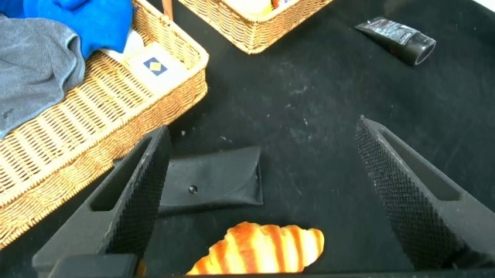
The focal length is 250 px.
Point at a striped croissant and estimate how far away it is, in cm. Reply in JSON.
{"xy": [258, 249], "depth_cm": 24.2}
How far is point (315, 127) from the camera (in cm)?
37.0
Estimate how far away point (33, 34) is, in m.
0.329
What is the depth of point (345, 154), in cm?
35.5
